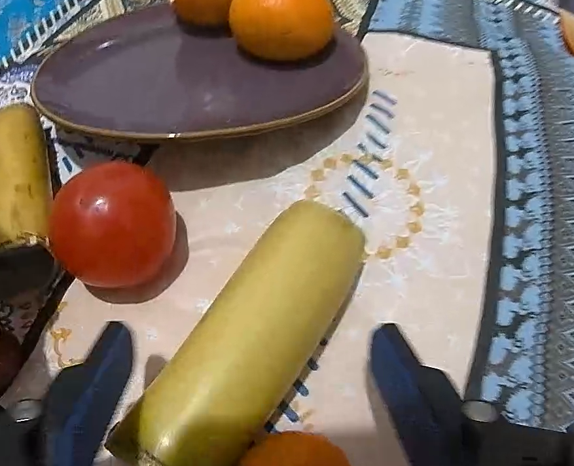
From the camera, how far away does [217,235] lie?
16.4 centimetres

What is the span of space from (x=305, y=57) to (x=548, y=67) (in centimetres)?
17.1

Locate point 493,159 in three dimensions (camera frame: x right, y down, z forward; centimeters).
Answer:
(10.5, -3.7, 18.4)

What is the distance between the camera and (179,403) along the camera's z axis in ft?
0.340

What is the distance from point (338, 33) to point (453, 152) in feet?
0.358

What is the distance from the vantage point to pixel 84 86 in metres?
0.203

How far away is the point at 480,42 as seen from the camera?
0.799 ft

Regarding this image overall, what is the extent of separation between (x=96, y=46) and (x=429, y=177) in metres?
0.221

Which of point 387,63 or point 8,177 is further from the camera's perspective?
point 387,63

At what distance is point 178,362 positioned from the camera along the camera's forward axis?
0.373ft

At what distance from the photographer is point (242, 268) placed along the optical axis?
0.435ft

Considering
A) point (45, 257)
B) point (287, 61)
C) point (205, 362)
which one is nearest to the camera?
point (205, 362)

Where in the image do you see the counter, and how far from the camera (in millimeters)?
(432, 163), 183 millimeters

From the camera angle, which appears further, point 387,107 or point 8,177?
point 387,107

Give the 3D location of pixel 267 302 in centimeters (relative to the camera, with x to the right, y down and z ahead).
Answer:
(-0.6, 2.1, 12.2)

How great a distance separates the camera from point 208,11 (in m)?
0.234

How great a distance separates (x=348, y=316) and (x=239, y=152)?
91mm

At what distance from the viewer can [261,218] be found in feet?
0.553
